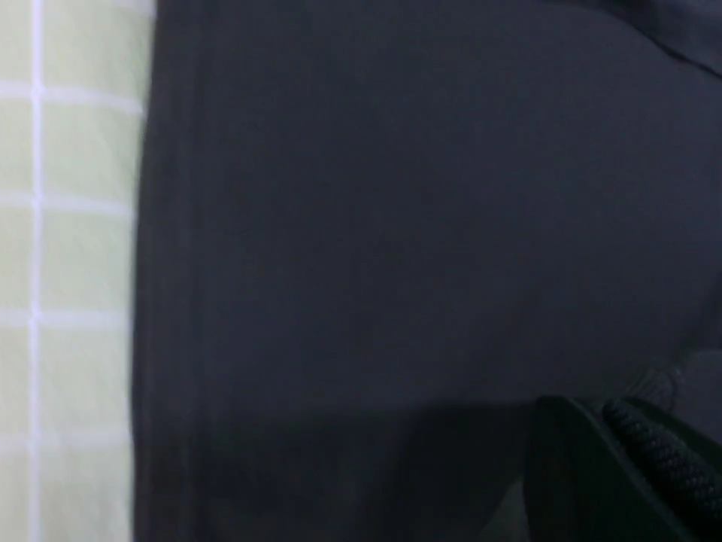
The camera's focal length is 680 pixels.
Prompt: Work out how far pixel (492, 298) is from the camera's viewpoint.
Response: 31.9 cm

Prompt: Find the depth of pixel (539, 190).
Response: 33.9 cm

Prompt: Where along the depth axis is pixel (48, 263), counting from the camera?
Response: 23.7 cm

Prompt: Determine whether pixel (588, 26) or pixel (183, 239) is closer to the camera.
Response: Pixel (183, 239)

Prompt: Quick check: how far is pixel (469, 142) from pixel (539, 190)?
Response: 4.4 cm

Prompt: What is the distance between the camera and pixel (312, 446)?
Response: 27.4 cm

Prompt: distance from camera to pixel (469, 142)?
Response: 32.6 cm

